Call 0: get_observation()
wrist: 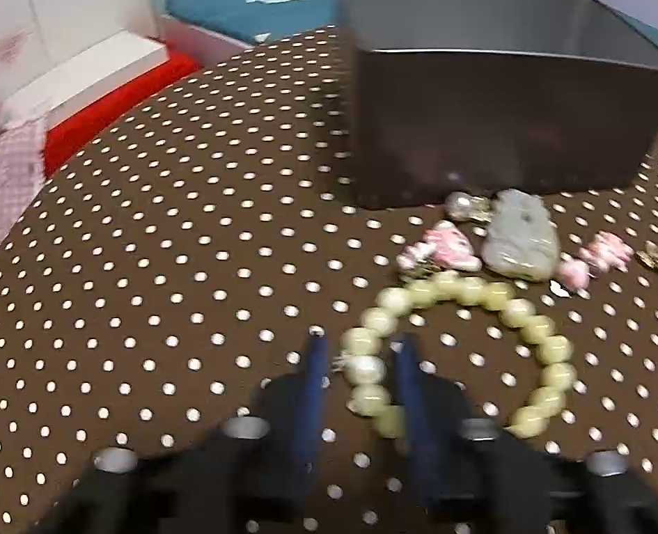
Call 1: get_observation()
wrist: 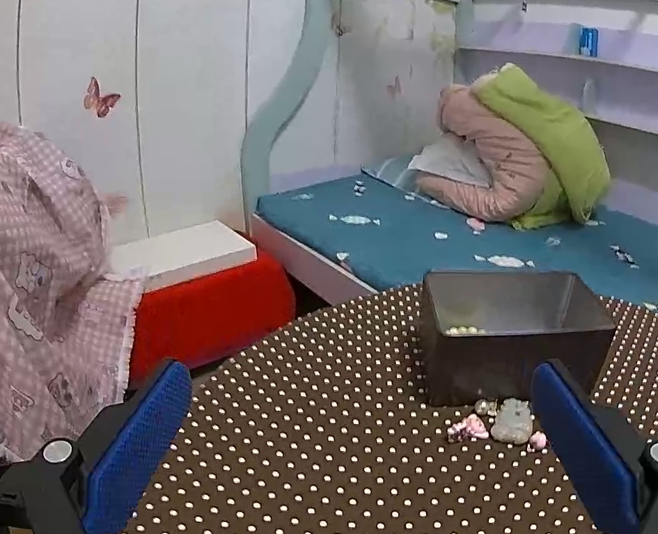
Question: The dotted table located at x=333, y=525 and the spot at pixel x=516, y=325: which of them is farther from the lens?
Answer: The spot at pixel x=516, y=325

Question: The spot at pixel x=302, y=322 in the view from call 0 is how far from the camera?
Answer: 5.5 in

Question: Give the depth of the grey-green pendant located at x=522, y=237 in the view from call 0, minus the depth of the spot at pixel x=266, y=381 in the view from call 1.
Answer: -7.2 in

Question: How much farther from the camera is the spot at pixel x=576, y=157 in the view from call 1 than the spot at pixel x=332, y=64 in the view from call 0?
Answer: 39.5 in

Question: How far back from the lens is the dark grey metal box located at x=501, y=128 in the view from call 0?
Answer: 5.4 in

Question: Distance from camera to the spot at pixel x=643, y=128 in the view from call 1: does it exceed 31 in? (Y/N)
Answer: Y

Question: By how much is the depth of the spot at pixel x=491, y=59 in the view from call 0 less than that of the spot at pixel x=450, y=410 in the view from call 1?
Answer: 7.1 in

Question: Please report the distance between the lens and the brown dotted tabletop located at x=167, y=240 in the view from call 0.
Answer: 6.4 in

